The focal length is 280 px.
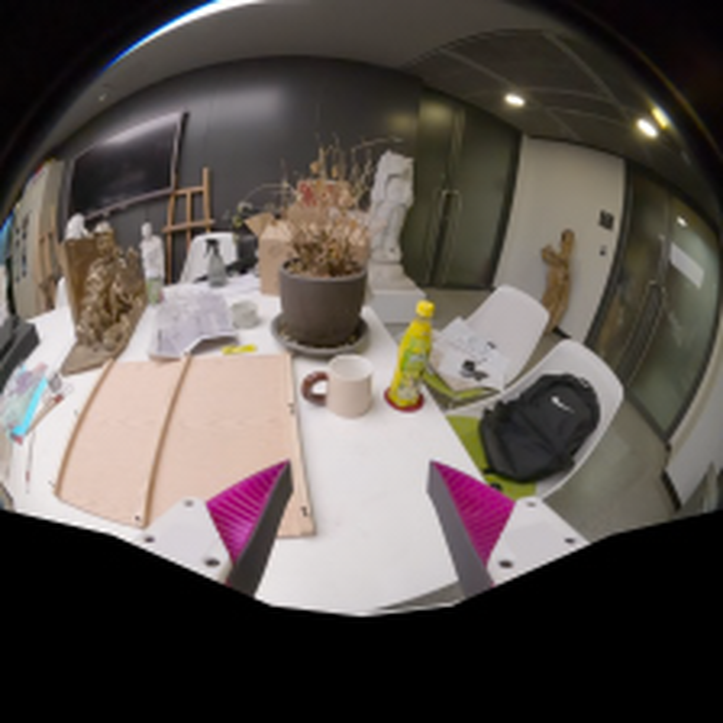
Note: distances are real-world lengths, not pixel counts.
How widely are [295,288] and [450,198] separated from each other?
123.79 inches

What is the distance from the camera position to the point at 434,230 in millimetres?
3110

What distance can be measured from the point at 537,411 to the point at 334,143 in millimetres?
2672

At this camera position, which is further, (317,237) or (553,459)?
(553,459)

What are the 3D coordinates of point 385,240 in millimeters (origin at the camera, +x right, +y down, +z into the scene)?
(209, -1056, 2324)

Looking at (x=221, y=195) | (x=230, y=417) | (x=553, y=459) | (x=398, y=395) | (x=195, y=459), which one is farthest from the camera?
(x=221, y=195)

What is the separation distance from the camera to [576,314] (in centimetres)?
267.8

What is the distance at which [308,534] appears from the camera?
1.106 ft

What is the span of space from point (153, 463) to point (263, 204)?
245.5 cm

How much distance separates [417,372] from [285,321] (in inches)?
14.78

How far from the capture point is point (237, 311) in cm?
76.2

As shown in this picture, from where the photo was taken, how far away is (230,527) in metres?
0.09

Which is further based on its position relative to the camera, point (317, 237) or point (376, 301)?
point (376, 301)

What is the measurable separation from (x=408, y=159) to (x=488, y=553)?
8.428 feet

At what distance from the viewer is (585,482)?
1.37 m

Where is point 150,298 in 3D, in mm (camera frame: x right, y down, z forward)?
(-802, -235, 822)

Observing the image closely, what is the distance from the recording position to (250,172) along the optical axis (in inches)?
76.54

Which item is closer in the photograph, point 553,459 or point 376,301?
point 553,459

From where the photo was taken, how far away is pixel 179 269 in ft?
7.23

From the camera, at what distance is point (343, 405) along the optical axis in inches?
21.13

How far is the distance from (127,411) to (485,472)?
103.9 centimetres

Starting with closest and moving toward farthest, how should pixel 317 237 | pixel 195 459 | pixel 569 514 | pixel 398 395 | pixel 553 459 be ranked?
pixel 195 459 < pixel 398 395 < pixel 317 237 < pixel 553 459 < pixel 569 514

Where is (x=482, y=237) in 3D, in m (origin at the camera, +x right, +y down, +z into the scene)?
(1.652, -1.691, 3.357)
